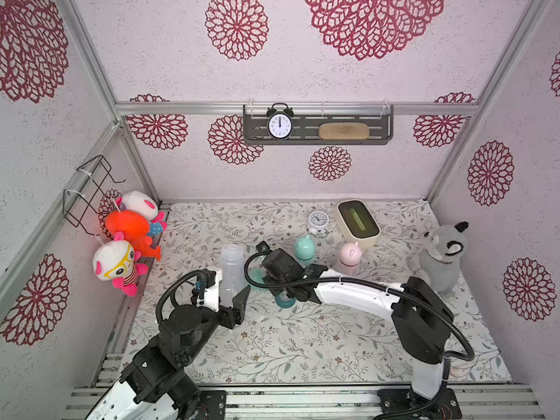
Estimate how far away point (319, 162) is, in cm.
114.1
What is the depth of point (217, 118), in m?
0.990
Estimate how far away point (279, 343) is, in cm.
86.5
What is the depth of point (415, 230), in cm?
114.4
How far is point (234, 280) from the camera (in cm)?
70.0
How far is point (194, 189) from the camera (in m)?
1.243
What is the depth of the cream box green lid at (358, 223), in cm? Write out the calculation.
Edges: (337, 223), (378, 223)
True size ~ 15.2 cm
Apparent size = 378 - 337 = 41 px
Focal length ~ 290 px
Depth = focal length * true size / apparent size = 290 * 15.2 / 41 = 107.5 cm
